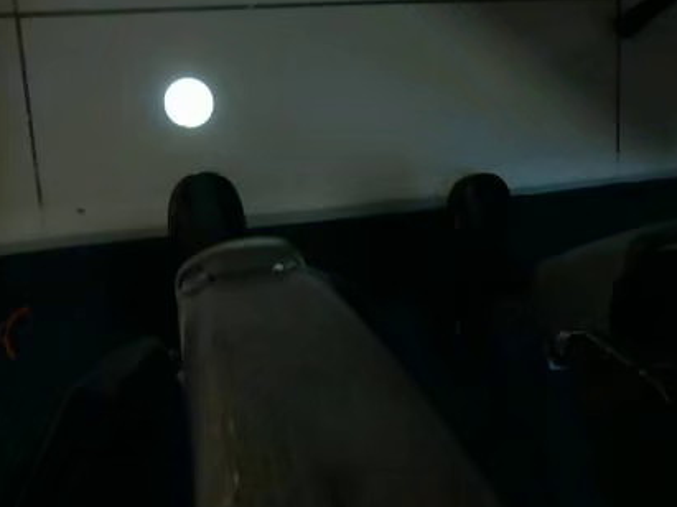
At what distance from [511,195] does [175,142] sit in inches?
12.80

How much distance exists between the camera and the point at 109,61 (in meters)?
0.559

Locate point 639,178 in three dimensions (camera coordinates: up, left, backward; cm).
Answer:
(7.7, -30.9, -70.4)

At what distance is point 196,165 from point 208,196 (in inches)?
2.51

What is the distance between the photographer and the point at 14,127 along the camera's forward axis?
54.6 cm

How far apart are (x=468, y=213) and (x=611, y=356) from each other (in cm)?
54.2

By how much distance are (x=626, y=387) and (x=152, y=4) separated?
55.6 centimetres

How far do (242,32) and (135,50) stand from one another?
0.307ft

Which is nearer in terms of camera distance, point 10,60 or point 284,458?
point 284,458

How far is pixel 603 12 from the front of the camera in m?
0.665

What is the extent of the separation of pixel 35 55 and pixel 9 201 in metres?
0.125

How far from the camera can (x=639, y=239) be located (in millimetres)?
312

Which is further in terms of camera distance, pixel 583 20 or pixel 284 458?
pixel 583 20

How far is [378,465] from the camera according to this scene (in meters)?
0.121

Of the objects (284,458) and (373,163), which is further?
(373,163)

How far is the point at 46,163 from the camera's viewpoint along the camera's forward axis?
21.90 inches

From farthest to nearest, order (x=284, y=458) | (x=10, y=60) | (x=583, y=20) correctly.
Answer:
(x=583, y=20) > (x=10, y=60) > (x=284, y=458)

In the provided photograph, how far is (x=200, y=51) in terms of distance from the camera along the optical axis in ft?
1.892

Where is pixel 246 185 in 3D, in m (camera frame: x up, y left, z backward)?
(0.062, 0.084, -0.602)

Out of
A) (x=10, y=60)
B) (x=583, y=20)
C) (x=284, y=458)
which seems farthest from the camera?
(x=583, y=20)

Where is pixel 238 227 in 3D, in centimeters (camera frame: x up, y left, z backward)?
(2.0, 8.0, -52.8)

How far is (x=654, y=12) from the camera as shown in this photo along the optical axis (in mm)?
676

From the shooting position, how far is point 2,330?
1.854ft
